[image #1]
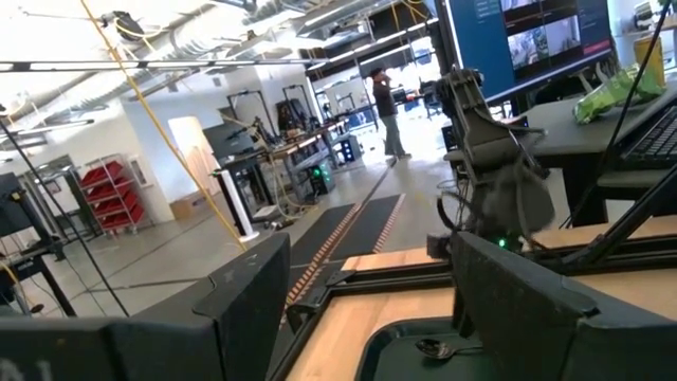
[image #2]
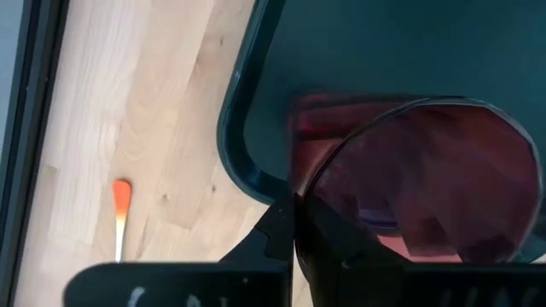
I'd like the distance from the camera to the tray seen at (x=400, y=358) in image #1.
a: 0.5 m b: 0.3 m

a

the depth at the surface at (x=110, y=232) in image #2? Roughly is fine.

0.3 m

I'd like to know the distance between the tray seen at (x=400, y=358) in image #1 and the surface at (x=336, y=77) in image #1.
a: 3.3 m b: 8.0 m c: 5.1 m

c

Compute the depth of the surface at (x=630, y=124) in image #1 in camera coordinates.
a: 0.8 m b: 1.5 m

a

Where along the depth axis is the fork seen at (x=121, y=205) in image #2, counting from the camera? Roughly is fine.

0.3 m

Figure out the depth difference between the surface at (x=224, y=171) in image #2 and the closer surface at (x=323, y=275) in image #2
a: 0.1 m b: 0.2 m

b

